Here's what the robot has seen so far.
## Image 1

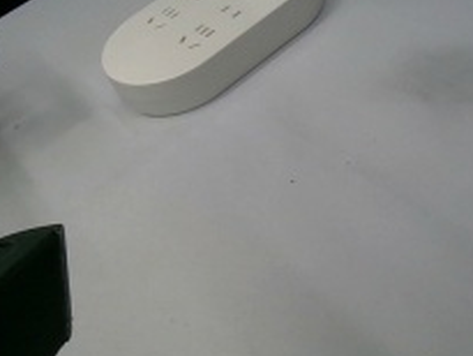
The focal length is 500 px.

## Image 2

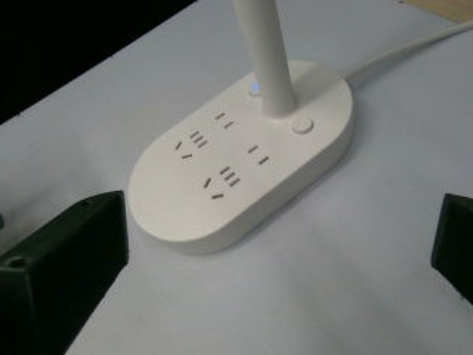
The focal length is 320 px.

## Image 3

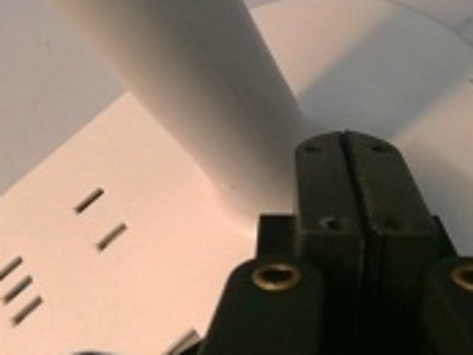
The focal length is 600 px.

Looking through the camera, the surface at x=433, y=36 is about 13.1 cm away.
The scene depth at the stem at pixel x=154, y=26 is 7.6 cm.
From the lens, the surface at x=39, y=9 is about 24.3 cm away.
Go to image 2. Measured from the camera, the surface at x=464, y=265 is 7.8 cm away.
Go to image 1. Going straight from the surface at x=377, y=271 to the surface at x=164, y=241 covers 11.9 cm.
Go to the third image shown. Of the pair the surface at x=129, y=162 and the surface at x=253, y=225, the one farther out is the surface at x=129, y=162.
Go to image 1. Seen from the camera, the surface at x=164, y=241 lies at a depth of 28.4 cm.
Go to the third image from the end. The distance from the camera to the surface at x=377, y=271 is 23.4 cm.
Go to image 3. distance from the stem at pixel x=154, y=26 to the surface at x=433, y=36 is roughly 7.9 cm
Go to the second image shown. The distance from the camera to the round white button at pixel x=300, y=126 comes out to 21.8 cm.
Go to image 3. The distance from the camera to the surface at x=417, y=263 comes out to 7.2 cm.
